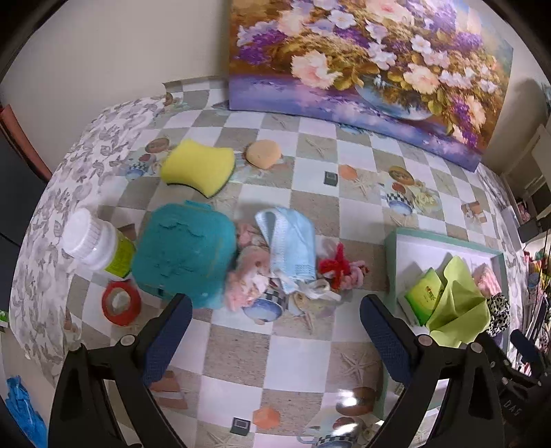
Between point <318, 409> and point <398, 333>, the greater distance from the camera belongs to point <318, 409>.
Taking depth into account, point <298, 163> and the teal towel near <184, 253> are 21.8 cm apart.
The teal towel near <184, 253> has a depth from the camera of 14.8 cm.
Along the camera's viewing axis, point <276, 138> is 31.9 cm out.
Point <121, 176> lies at roughly 28.8 cm from the camera.
